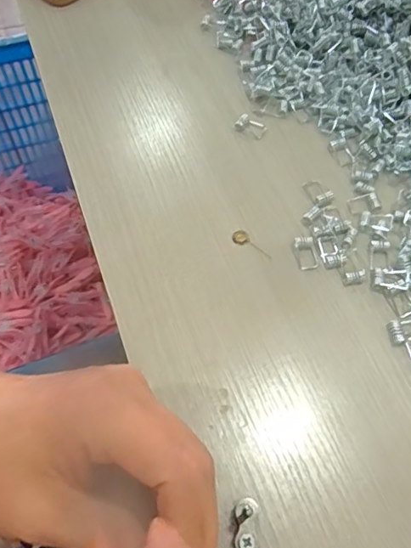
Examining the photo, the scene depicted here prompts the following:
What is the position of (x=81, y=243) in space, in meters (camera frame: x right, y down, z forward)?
(-0.239, -0.061, 0.970)

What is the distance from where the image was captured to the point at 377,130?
0.374 m

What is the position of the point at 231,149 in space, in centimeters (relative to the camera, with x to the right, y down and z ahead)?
(2.0, -9.8, 37.7)

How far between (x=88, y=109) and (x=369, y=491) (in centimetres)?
33.3

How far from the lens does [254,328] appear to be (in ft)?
1.011

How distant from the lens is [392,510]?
0.268 meters

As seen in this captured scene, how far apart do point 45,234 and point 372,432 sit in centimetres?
81.1

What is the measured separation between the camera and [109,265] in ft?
1.069

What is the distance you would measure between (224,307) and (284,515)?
118mm

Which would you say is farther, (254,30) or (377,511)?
(254,30)

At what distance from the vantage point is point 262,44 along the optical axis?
414mm

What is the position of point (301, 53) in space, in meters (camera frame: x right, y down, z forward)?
(0.085, -0.193, 0.412)

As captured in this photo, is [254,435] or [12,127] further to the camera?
[12,127]

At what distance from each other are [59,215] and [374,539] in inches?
35.65

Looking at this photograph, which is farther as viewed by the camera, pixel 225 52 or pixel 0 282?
pixel 0 282

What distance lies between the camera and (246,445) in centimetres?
28.0

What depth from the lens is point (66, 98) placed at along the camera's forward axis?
15.99 inches

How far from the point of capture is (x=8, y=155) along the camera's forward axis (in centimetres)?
113.7

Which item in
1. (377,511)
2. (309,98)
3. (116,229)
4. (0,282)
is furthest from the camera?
(0,282)

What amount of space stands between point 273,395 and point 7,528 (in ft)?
0.484

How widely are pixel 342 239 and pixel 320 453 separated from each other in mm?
138

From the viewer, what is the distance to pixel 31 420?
19.6 cm

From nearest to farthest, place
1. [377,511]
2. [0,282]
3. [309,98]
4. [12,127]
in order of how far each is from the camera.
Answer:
[377,511] → [309,98] → [0,282] → [12,127]
